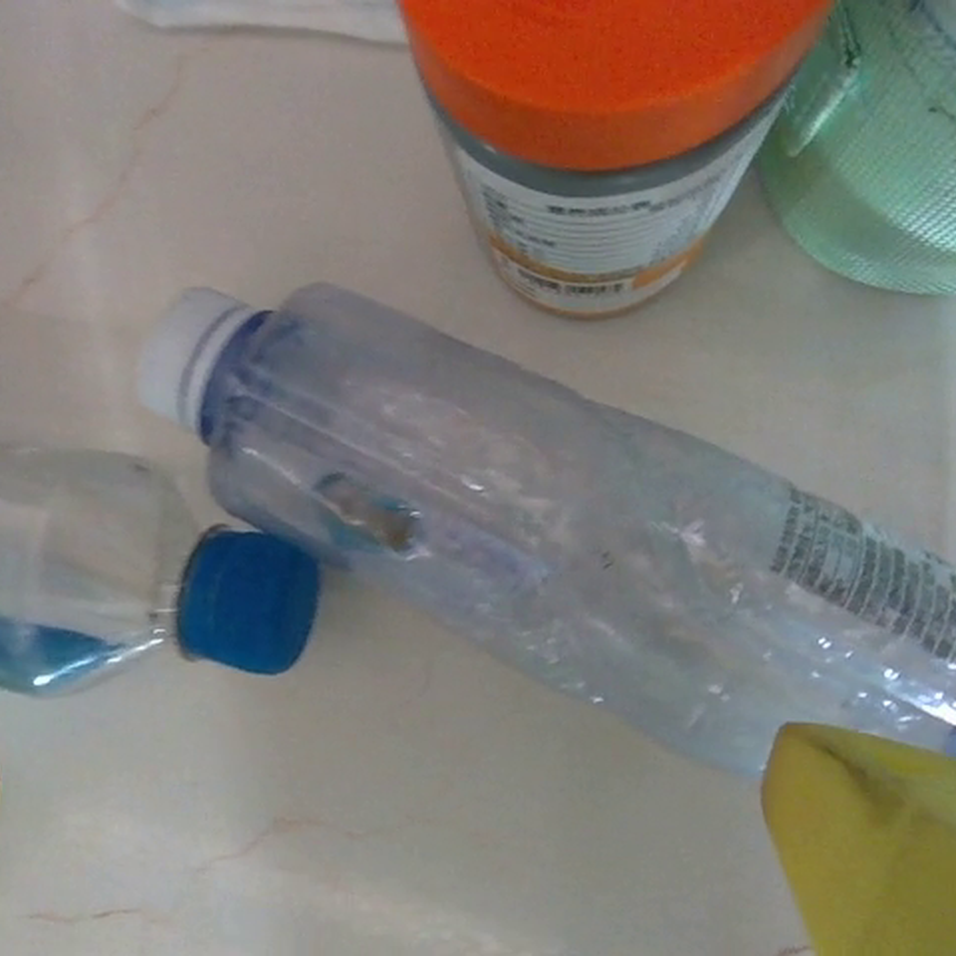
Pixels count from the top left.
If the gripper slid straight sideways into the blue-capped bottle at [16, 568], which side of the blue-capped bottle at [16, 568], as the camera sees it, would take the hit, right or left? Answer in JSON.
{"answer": "right"}
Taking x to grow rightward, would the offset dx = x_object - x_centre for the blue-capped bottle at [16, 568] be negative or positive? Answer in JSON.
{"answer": "negative"}
